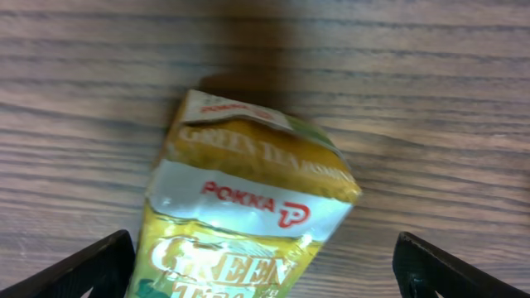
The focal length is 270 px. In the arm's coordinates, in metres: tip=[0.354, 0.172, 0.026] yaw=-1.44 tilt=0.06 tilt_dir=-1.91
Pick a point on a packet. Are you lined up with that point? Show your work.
Packet: pixel (252, 193)
Where the gripper would land: (262, 246)
Error right in the picture: about -0.003 m
Error up in the picture: about 0.033 m
Picture right, in the arm's axes = (cos(yaw), sin(yaw)) = (cos(-1.44), sin(-1.44)) = (0.130, -0.991)
Picture up, in the arm's axes = (-sin(yaw), cos(yaw)) = (0.991, 0.130)
Move = error right * picture right + error up * picture up = -0.003 * (0.130, -0.991) + 0.033 * (0.991, 0.130) = (0.032, 0.007) m
Goal = tip + move = (0.354, 0.172) + (0.032, 0.007) = (0.386, 0.179) m
Distance to move = sqrt(0.032^2 + 0.007^2) = 0.033 m
Lined up (within 0.02 m)? 0.033 >= 0.02, so no
